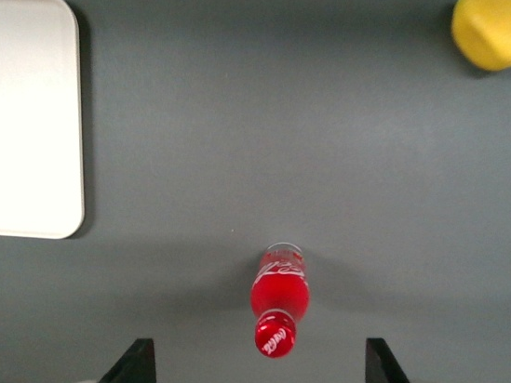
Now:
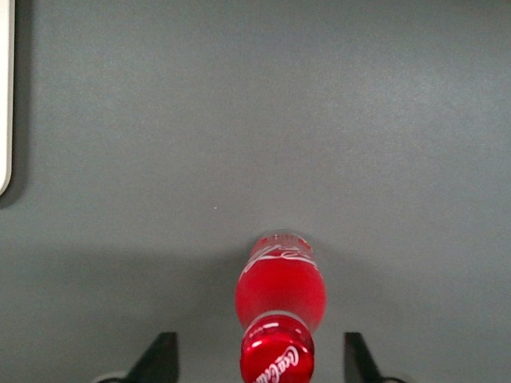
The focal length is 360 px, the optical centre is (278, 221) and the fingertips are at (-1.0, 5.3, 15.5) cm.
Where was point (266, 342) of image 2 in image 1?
[268, 327]
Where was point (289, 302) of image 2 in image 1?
[282, 303]
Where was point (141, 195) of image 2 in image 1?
[178, 223]
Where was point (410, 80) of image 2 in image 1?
[371, 128]
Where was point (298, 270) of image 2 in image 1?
[288, 281]
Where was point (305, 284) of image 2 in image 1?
[293, 291]
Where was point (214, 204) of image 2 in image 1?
[231, 227]
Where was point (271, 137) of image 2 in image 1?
[272, 176]
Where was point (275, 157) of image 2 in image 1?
[276, 191]
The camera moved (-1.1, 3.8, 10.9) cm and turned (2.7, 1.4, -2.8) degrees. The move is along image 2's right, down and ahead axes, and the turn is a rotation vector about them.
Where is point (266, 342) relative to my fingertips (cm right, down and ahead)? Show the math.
Match in image 1: (268, 327)
Lens distortion: small, but there's too little parallax to triangulate reliably
Depth by eye: about 13.6 cm
Right of the camera = (x - centre x) * depth / focal length = (266 - 278) * 13.6 / 360 = -0.5 cm
Down from the camera = (y - centre y) * depth / focal length = (342 - 221) * 13.6 / 360 = 4.6 cm
From the fingertips = (right, down, depth) - fingertips = (-0.5, 4.6, 13.6) - (-1.0, 5.3, 15.5) = (0.5, -0.7, -1.9) cm
Between the fingers? yes
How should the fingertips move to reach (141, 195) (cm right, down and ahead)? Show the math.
Match in image 1: (178, 223)
Lens distortion: small
Corrected for the turn = (178, 223) rotated by (-2.7, -1.4, 2.8) degrees = (168, 235)
Parallax in y = 235 - 195 = 40 px
Pixels from centre = 235 - 221 = 14 px
Depth = (focal length * move down - pixels from centre * move ahead) / parallax = (360 * 3.8 - 14 * 10.9) / 40 = (1368 - 152.6) / 40 = 1215.4 / 40 = 30.4 cm
Right of the camera = (x - centre x) * depth / focal length = (141 - 278) * 30.4 / 360 = -11.6 cm
Down from the camera = (y - centre y) * depth / focal length = (195 - 221) * 30.4 / 360 = -2.2 cm
From the fingertips = (right, down, depth) - fingertips = (-11.6, -2.2, 30.4) - (-1.0, 5.3, 15.5) = (-10.6, -7.5, 14.9) cm
Between the fingers? no
